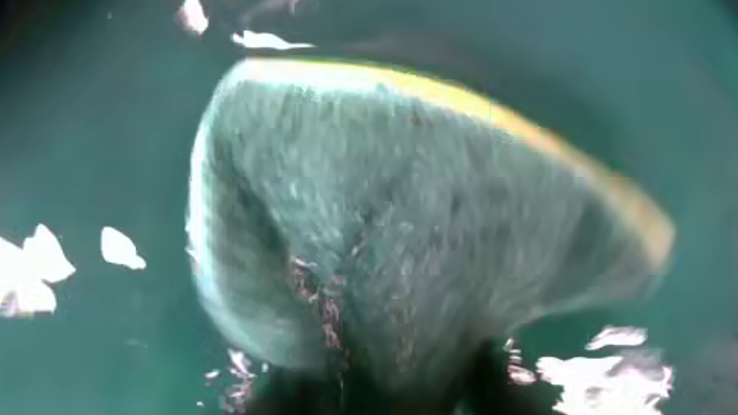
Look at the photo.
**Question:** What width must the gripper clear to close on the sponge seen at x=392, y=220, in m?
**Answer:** 0.053 m

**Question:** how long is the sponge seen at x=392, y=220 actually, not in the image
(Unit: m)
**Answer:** 0.087 m

